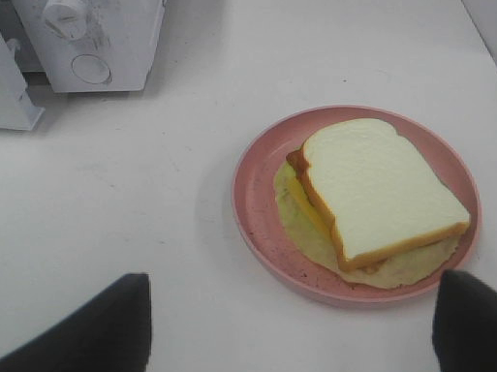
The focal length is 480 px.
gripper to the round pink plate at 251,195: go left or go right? left
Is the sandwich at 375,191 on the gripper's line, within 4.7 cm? no
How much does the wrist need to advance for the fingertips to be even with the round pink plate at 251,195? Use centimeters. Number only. 29.9
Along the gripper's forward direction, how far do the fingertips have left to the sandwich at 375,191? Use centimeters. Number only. 25.3
